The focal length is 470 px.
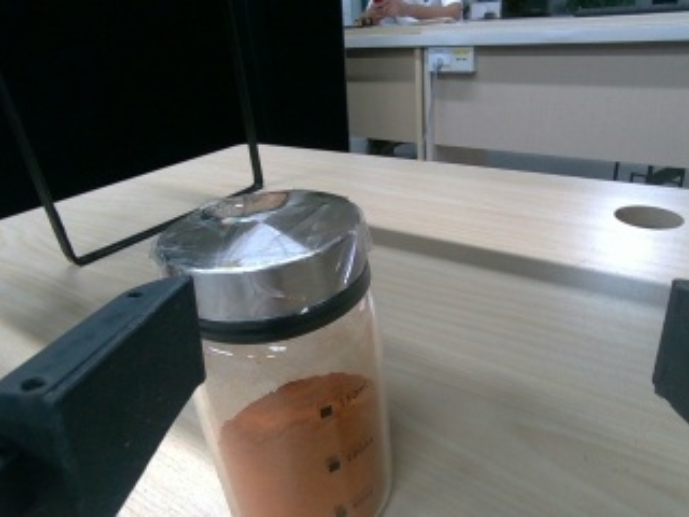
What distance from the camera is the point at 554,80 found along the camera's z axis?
4.922 feet

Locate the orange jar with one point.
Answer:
(287,367)

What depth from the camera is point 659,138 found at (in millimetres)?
1387

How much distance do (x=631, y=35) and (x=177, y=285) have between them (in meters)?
1.634

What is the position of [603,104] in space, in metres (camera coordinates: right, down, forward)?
(0.839, -0.498, 1.443)

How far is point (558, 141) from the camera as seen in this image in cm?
157.4

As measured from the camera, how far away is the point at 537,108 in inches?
61.73

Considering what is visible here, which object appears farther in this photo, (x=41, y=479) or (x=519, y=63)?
(x=519, y=63)

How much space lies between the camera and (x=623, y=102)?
4.620ft

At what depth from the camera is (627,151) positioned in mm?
1458

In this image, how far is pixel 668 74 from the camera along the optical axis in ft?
4.290

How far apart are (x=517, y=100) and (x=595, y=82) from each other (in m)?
0.253

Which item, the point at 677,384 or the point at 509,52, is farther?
the point at 509,52

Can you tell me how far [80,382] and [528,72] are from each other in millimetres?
1734

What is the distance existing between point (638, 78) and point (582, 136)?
0.235 m

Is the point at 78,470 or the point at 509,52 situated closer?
the point at 78,470

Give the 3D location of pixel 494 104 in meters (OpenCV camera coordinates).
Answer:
(0.540, -0.554, 1.644)

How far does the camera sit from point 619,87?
55.04 inches
